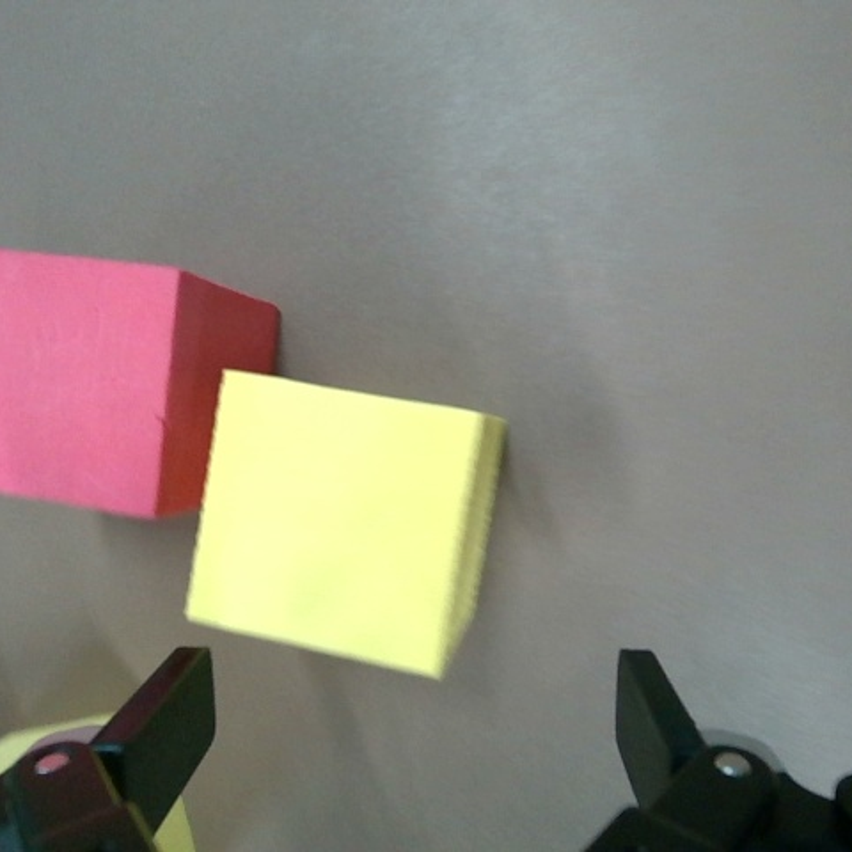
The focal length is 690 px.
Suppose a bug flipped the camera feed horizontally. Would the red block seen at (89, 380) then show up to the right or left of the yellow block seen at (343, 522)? right
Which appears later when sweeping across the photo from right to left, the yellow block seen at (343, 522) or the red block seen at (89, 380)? the red block
